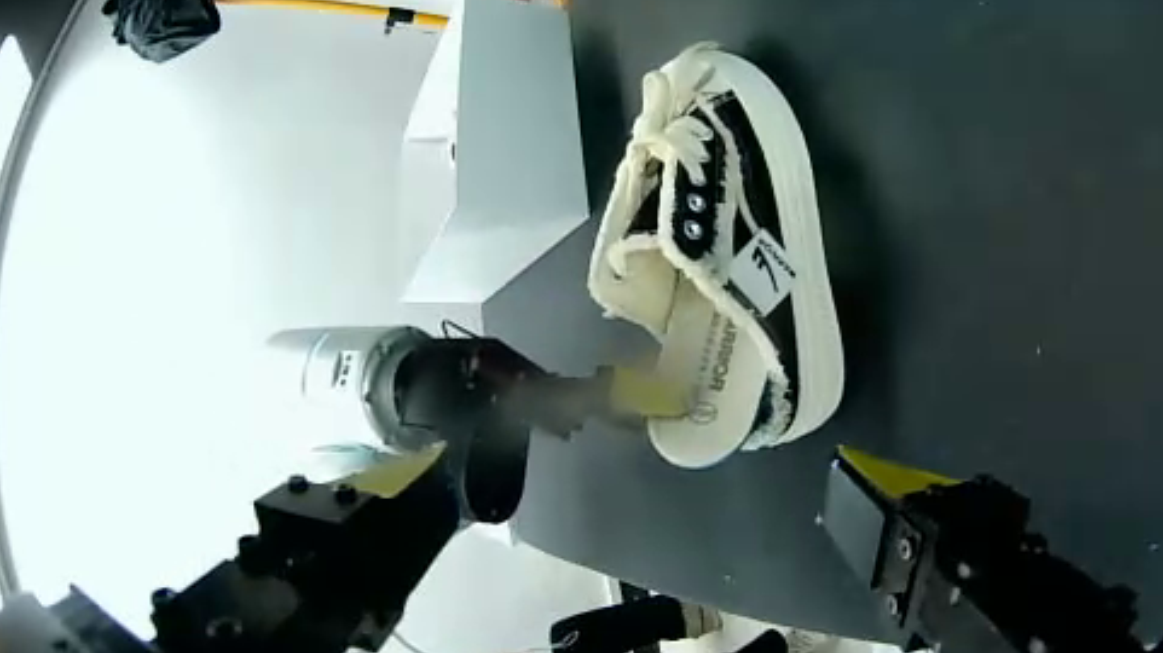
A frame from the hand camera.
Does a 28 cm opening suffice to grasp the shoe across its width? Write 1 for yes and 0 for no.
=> 1
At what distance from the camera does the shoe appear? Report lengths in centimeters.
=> around 24.2 cm
